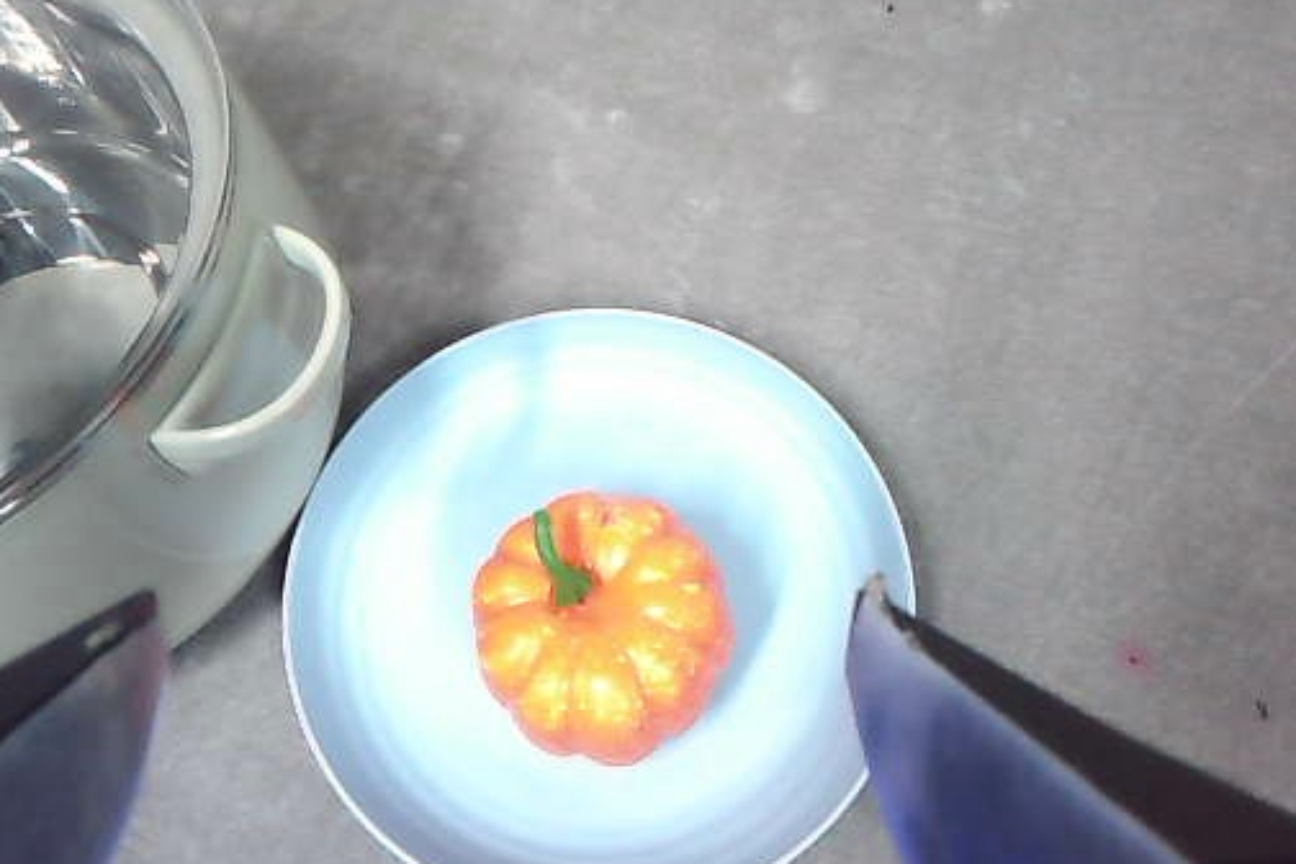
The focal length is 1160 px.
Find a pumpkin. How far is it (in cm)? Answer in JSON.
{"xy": [600, 626], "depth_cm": 32.9}
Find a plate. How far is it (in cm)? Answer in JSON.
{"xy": [749, 456], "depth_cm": 39.9}
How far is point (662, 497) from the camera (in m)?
0.40
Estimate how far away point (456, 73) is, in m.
0.50
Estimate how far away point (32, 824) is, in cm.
9.9
